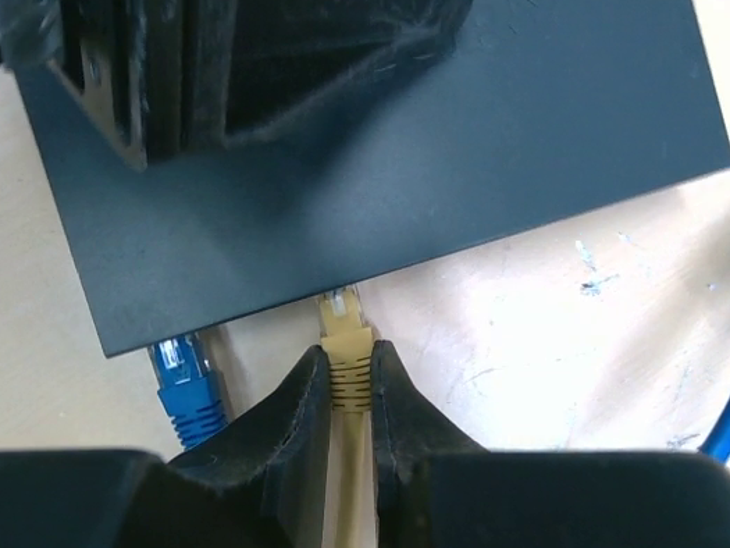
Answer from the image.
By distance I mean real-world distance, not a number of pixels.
The distance separating the point at (403, 130) and the point at (164, 281) is roughly 66 millimetres.
In the real scene, the point at (10, 118) and the point at (442, 14) are separated by 120 millimetres, point to point.
The camera is separated from the point at (316, 178) by 129 millimetres.
Relative to the camera, the point at (164, 281) sits at a depth of 130 millimetres.
Of the point at (442, 14) and the point at (10, 118), the one sitting further away is the point at (10, 118).
In this image, the depth of the point at (299, 312) is roughly 153 millimetres.
Measured from the camera, the point at (302, 232) is 129 millimetres away.
